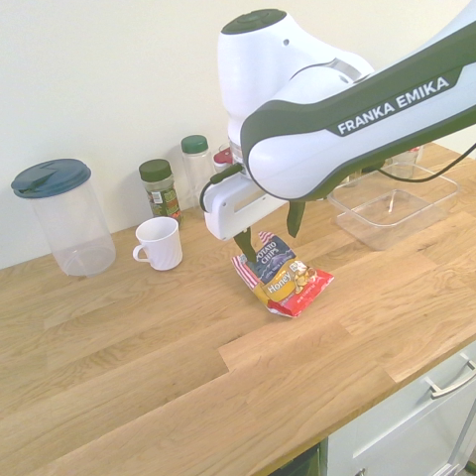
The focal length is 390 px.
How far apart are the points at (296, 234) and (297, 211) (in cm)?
5.0
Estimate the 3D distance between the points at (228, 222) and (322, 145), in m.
0.228
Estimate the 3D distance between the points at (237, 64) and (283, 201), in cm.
21.9
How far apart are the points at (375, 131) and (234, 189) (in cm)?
23.3
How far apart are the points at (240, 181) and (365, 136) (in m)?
0.228
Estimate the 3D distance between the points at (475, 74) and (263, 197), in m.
0.322
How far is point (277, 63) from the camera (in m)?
0.390
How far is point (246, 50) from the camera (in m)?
0.379
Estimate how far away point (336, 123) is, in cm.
29.9
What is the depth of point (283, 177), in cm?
34.1
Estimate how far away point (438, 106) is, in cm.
26.6
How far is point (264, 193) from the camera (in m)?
0.531
